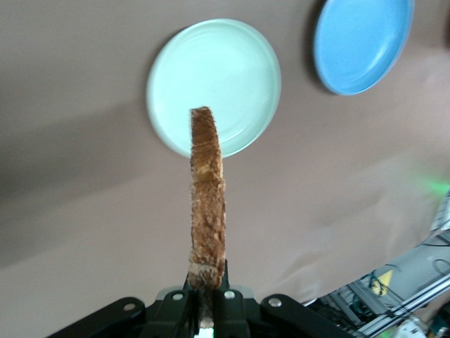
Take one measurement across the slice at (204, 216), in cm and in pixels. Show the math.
Physical size ≈ 1.5 cm
Edge pixels: (191, 216), (225, 217)
Size in pixels = sqrt((225 - 191)^2 + (217 - 216)^2) = 34 px
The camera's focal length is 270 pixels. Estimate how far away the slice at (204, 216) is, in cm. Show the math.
Distance = focal length * physical size / size in pixels = 270 * 1.5 / 34 = 11.9 cm
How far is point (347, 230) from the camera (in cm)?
75.2
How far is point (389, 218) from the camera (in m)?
0.819
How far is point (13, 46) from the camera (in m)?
0.297
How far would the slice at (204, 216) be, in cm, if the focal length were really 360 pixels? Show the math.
Distance = focal length * physical size / size in pixels = 360 * 1.5 / 34 = 15.9 cm
